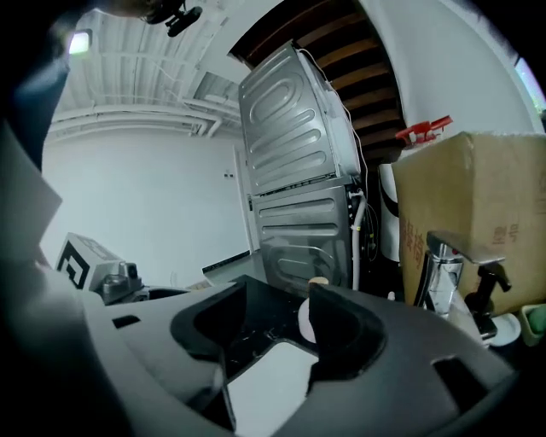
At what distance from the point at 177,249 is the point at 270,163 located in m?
1.755

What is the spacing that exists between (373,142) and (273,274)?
6.353 feet

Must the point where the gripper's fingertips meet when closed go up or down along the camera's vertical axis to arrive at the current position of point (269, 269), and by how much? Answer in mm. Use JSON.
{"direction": "down", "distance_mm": 240}

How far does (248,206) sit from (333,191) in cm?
206.7

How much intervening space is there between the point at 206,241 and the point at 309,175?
72.69 inches

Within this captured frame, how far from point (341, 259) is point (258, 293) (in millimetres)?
325

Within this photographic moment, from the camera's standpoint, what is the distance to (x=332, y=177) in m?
0.429

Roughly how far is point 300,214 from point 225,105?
6.289ft

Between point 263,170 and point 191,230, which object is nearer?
point 263,170

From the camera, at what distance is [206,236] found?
1.819 m

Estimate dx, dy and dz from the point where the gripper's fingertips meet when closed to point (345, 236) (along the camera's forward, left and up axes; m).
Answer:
(0.321, -0.261, -0.010)

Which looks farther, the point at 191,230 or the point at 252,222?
the point at 252,222

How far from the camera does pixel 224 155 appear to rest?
2.061 meters

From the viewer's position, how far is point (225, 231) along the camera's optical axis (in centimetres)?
203.7

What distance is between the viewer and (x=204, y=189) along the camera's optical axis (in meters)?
1.821

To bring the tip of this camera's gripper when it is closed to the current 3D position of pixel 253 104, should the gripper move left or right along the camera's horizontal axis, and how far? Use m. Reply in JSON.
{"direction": "left", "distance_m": 0.111}

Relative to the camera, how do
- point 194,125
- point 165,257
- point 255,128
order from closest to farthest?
point 255,128
point 165,257
point 194,125

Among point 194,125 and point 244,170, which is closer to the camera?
point 194,125

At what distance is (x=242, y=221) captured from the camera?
7.462 ft

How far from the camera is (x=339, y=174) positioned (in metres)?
0.422

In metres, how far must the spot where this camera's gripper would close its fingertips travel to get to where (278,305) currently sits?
0.241

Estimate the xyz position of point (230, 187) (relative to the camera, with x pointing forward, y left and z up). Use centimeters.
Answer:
(213.2, 76.3, 55.2)

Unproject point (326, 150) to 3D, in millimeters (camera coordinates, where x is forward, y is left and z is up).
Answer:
(414, -184, 246)

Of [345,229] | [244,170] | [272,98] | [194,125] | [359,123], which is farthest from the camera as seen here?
[244,170]

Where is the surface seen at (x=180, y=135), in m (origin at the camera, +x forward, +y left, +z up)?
(1.528, 1.463, 1.303)

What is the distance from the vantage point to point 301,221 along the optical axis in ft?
1.765

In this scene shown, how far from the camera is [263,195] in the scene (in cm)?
67.9
